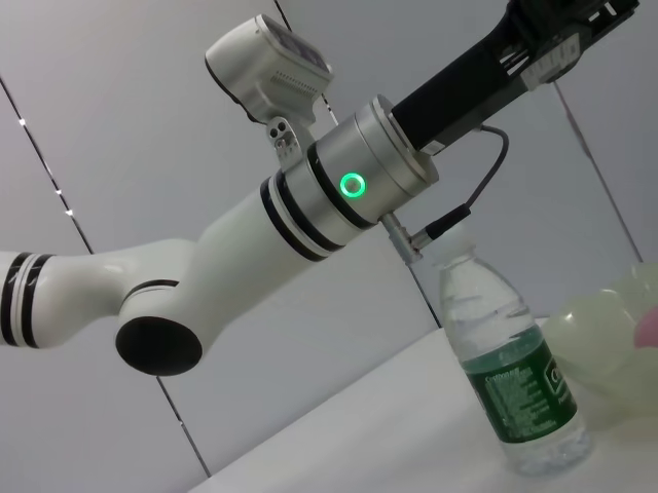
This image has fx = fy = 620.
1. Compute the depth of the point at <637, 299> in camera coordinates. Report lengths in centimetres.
55.0
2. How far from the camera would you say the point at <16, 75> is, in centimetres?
80.2
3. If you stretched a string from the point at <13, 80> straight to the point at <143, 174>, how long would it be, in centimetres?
19.3
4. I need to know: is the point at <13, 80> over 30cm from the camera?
Yes.
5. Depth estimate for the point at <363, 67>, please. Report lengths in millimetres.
852
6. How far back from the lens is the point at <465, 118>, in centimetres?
35.3
